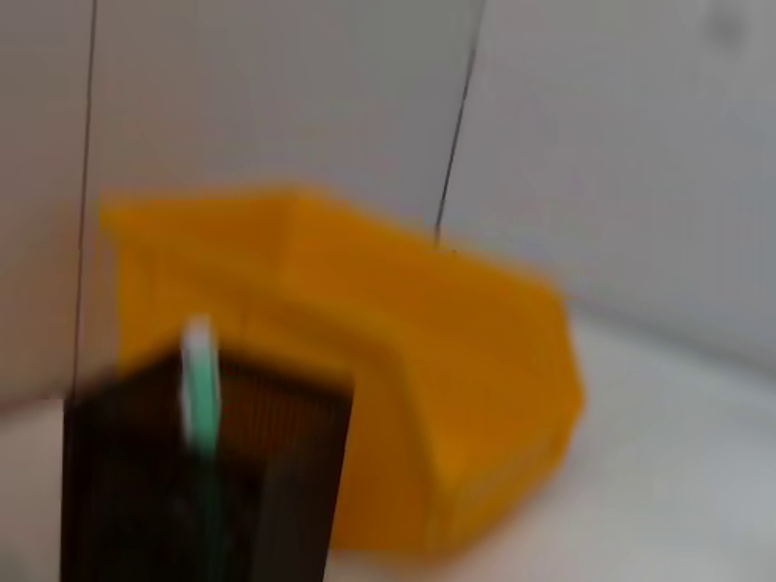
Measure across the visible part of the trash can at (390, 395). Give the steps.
Actual span: about 26.1 cm
Endpoints: (117, 287), (558, 461)
Apparent span = sqrt((558 - 117)^2 + (461 - 287)^2) = 474 px
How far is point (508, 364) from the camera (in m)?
0.564
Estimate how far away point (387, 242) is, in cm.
57.2
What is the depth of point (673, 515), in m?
0.595
